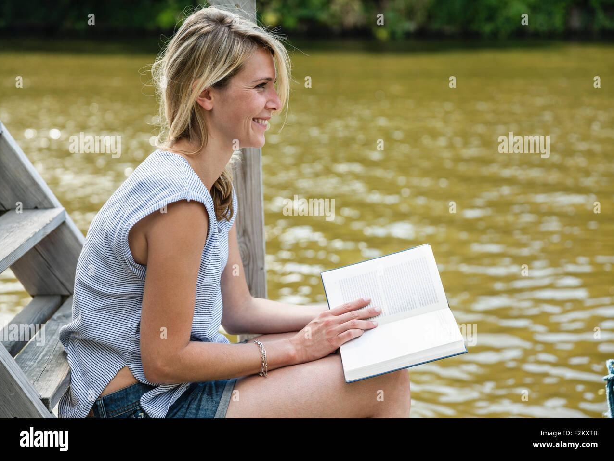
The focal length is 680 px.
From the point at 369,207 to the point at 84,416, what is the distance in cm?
524

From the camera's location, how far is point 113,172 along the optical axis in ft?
26.4

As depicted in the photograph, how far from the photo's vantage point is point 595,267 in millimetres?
5412

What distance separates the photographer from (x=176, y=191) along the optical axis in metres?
1.82

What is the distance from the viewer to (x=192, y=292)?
1853mm

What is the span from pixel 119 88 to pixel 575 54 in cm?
1276

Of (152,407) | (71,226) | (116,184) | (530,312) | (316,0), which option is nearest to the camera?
(152,407)

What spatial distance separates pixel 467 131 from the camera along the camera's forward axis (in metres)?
10.3

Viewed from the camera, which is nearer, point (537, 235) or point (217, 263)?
point (217, 263)

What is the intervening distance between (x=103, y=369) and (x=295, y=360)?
22.0 inches

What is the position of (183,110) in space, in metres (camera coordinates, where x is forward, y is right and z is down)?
(2.00, -0.36, -0.35)

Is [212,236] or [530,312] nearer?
[212,236]

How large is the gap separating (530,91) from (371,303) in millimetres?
12405

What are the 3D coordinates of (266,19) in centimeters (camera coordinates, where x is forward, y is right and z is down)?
(2710, -163, -838)

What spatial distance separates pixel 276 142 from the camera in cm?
985

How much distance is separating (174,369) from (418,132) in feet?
29.0

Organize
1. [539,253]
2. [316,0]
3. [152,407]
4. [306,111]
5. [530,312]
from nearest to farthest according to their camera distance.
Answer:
[152,407] < [530,312] < [539,253] < [306,111] < [316,0]

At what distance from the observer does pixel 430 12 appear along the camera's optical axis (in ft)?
87.5

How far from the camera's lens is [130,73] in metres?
15.9

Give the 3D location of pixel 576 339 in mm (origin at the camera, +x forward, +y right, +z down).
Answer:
(4340, 1713, 694)

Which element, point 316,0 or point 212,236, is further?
point 316,0

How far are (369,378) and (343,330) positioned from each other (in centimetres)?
17

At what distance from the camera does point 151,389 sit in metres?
1.95
